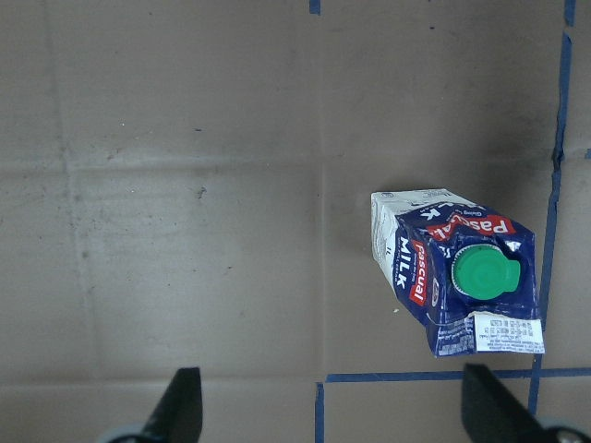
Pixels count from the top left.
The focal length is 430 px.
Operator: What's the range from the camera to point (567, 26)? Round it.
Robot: 0.40 metres
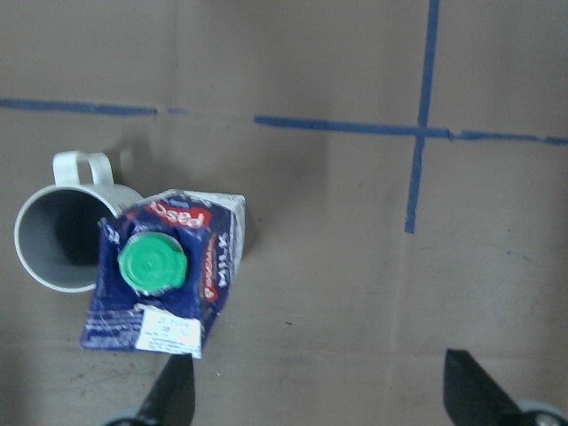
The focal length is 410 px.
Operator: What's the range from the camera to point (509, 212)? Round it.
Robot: 0.43 metres
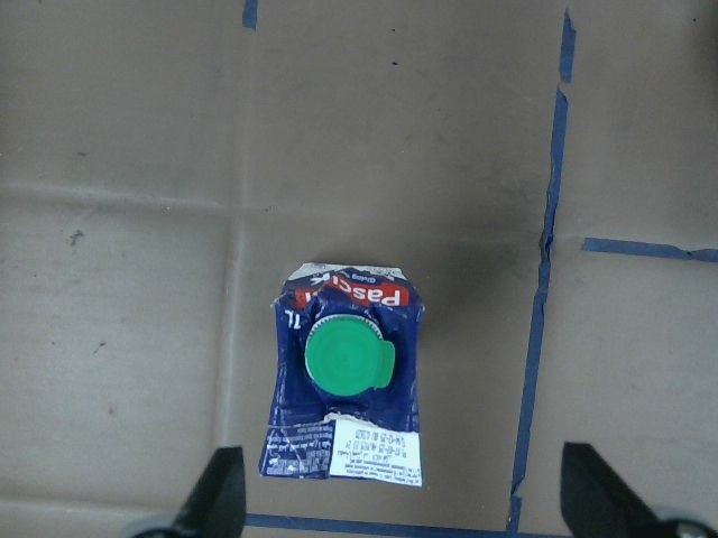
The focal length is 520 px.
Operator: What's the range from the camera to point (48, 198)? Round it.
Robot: 0.39 metres
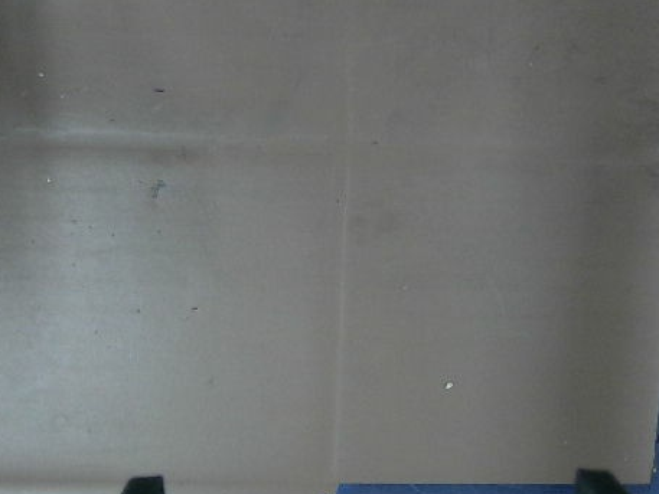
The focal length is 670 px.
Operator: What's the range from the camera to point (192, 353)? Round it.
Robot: 0.45 metres
